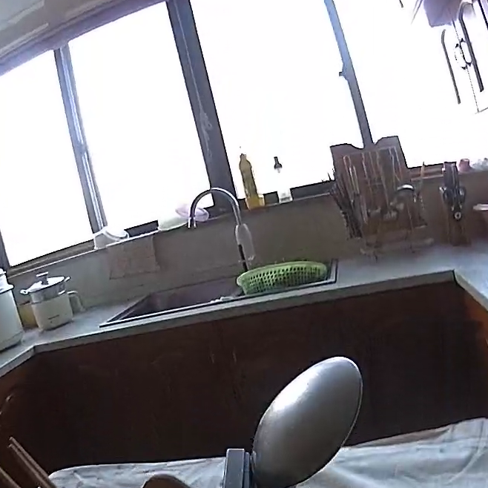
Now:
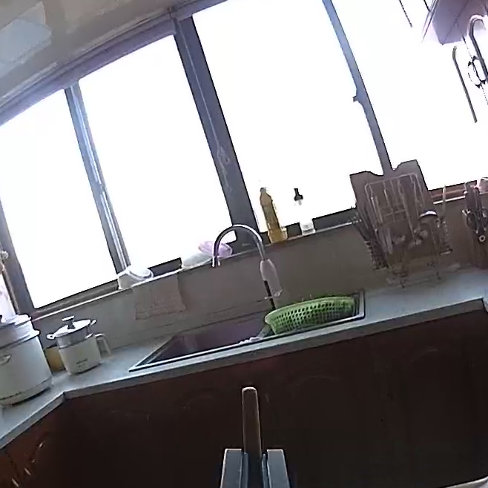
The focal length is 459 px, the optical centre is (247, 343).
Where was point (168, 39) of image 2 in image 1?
[160, 6]
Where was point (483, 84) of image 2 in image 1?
[469, 66]
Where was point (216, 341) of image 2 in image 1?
[188, 300]
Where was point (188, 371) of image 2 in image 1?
[158, 327]
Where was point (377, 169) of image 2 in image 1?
[358, 143]
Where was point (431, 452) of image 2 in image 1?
[396, 420]
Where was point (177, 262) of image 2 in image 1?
[153, 224]
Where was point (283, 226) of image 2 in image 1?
[261, 193]
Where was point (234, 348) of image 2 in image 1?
[205, 307]
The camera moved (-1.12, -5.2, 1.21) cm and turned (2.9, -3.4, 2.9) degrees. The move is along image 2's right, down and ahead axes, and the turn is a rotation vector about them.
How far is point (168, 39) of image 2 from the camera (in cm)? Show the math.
Same point in image 1: (160, 6)
Lens distortion: too large to triangulate
Depth by eye ≈ 178.5 cm
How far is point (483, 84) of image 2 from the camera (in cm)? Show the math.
Same point in image 1: (469, 66)
Lens distortion: too large to triangulate
Depth by eye ≈ 118.8 cm
